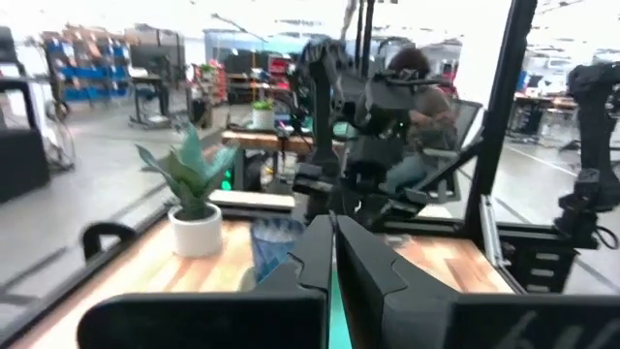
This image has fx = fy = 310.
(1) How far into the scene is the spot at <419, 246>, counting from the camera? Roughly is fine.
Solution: Approximately 69 cm.
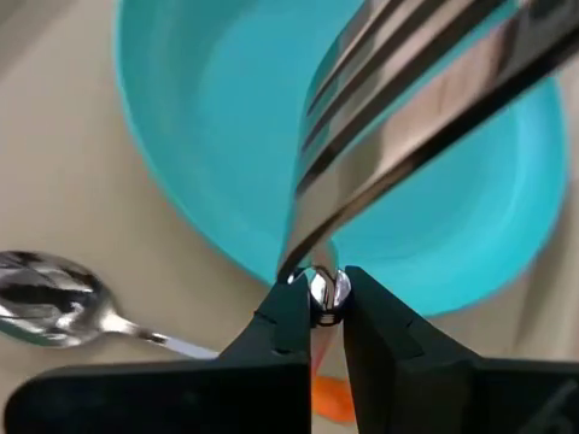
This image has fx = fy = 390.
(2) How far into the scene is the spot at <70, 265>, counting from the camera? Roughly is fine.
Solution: Approximately 17 cm.
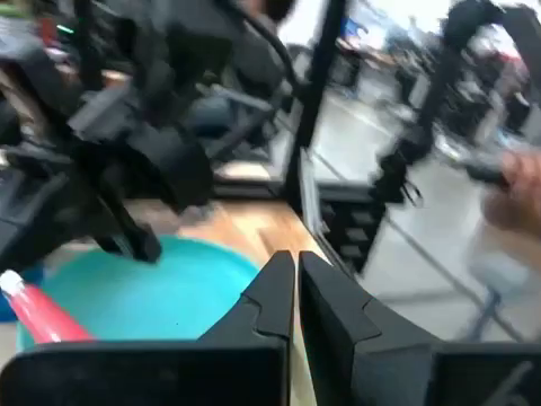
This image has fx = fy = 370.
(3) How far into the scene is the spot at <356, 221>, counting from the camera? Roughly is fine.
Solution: Approximately 79 cm.
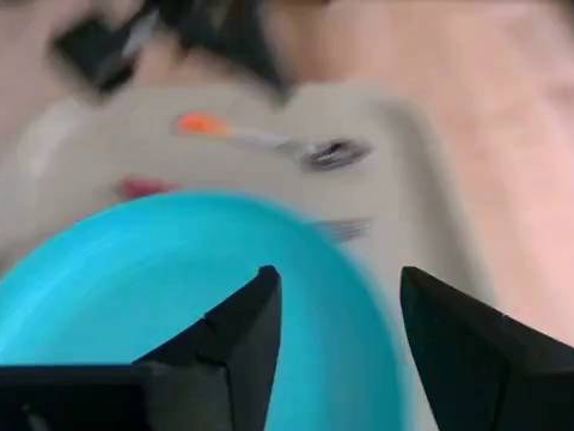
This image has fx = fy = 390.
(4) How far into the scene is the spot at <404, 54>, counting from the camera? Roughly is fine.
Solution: Approximately 44 cm.
